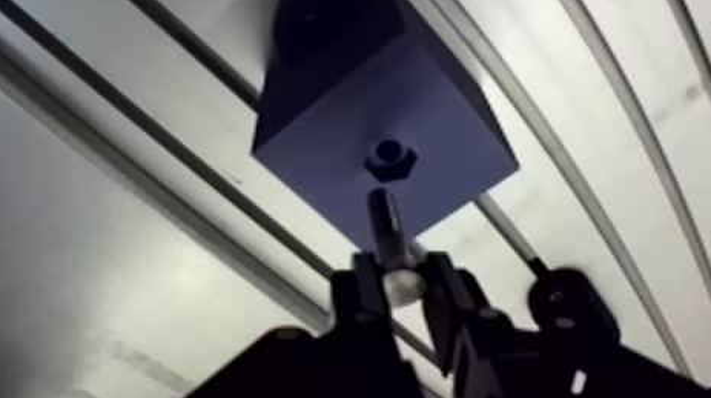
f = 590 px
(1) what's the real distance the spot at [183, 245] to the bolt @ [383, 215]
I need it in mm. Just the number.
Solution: 167
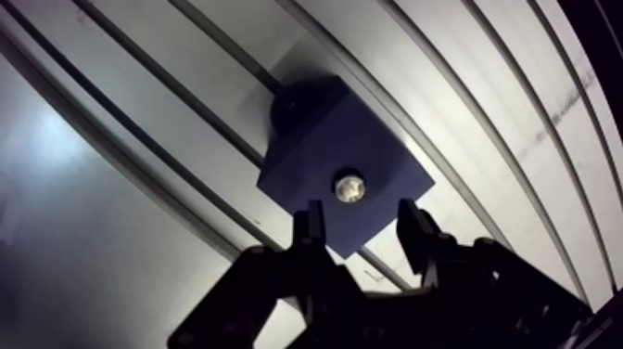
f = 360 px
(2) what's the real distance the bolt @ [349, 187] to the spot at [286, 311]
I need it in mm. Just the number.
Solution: 176
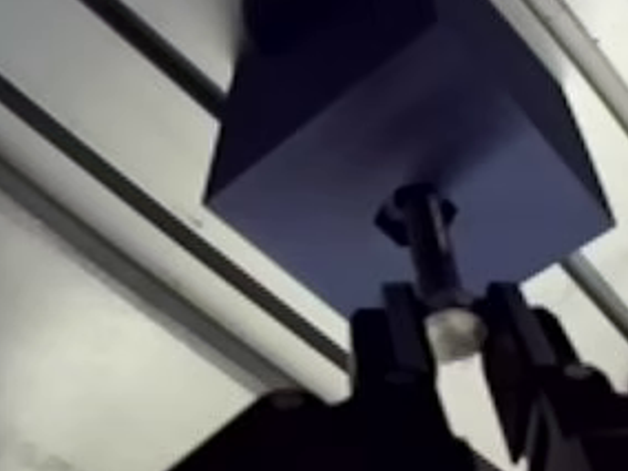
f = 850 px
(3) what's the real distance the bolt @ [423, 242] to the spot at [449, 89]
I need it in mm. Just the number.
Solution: 35
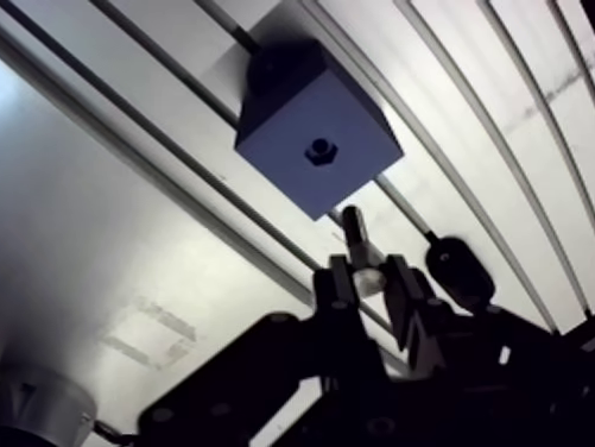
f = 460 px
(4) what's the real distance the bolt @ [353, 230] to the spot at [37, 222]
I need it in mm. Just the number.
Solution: 312
